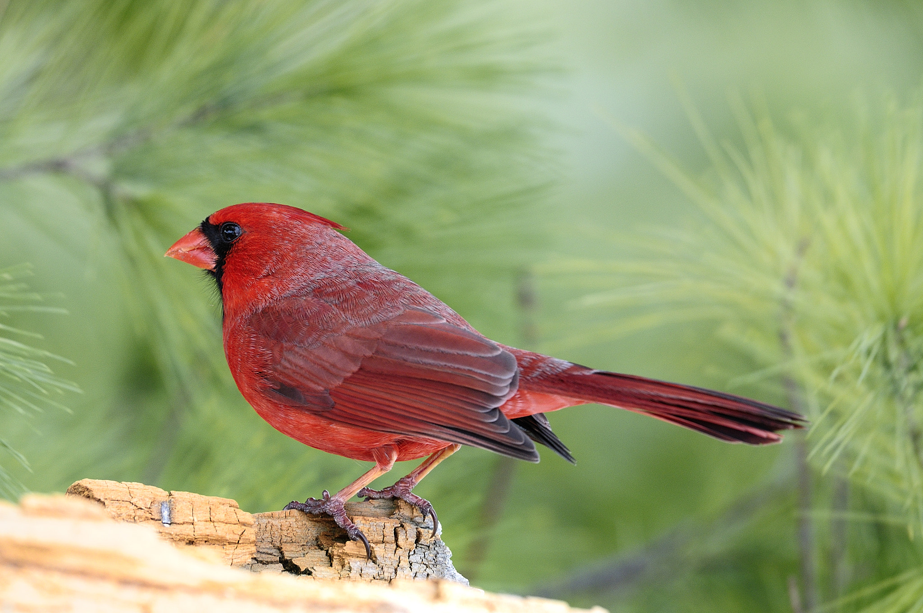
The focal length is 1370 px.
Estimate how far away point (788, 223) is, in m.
0.55
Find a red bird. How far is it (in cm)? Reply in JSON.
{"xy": [401, 359], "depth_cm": 44.6}
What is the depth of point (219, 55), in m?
0.53
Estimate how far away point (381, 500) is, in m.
0.45
